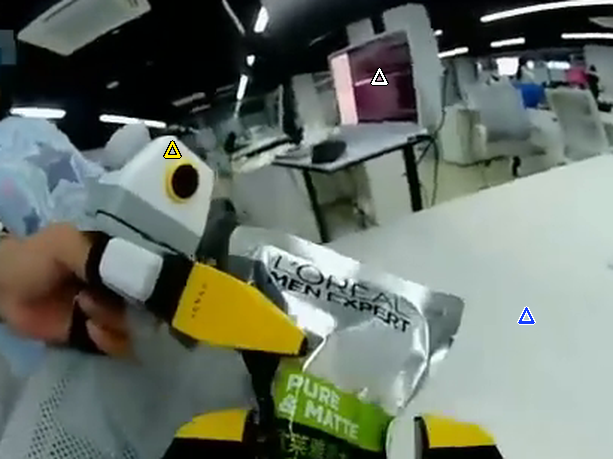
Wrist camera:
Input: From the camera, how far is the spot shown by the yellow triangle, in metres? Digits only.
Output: 0.179
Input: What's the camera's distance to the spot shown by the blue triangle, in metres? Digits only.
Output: 0.250
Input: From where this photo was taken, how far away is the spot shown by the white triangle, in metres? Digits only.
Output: 0.669
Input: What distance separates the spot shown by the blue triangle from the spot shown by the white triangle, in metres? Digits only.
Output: 0.614
